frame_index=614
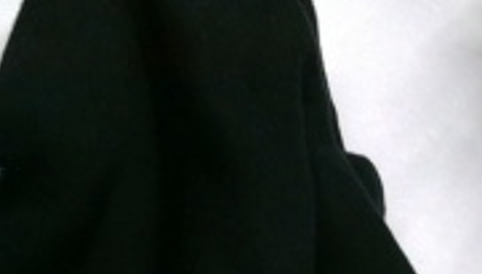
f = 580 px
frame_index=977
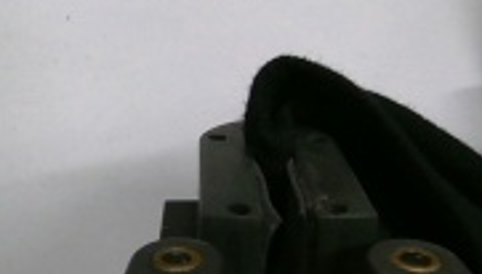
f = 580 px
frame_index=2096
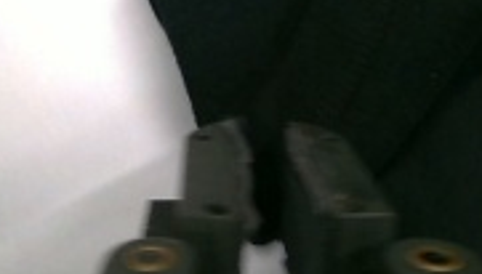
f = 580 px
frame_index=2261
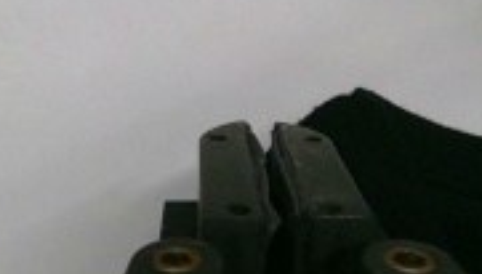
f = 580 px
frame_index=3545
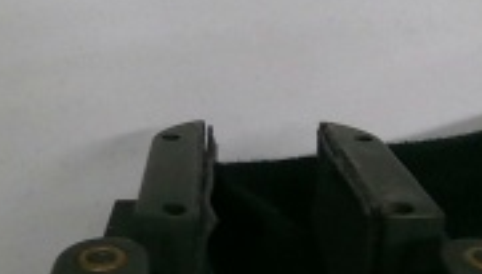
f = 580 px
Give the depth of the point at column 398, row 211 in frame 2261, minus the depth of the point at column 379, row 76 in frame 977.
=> -3.5in
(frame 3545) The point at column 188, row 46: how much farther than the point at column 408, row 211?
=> around 1.8in
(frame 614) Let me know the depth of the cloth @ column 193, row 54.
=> around 5.4in
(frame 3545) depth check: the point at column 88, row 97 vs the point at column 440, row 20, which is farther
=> the point at column 440, row 20
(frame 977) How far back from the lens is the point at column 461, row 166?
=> around 4.7in
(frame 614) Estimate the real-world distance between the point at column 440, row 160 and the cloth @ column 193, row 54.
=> around 7.3in
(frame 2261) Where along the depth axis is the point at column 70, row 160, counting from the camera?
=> around 6.4in
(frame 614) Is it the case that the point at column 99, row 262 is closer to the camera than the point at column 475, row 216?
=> yes
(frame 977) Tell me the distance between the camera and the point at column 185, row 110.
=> around 6.7in
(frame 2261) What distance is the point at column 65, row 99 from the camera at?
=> around 6.8in
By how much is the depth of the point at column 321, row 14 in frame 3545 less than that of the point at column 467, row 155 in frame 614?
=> 6.1in
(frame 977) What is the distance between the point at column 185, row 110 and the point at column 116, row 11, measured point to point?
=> around 1.7in
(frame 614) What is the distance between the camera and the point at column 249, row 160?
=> around 5.4in
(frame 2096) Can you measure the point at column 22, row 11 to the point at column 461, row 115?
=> around 4.7in
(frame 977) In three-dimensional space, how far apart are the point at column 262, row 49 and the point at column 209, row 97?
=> around 1.2in
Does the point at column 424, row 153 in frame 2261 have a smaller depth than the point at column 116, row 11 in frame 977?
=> yes
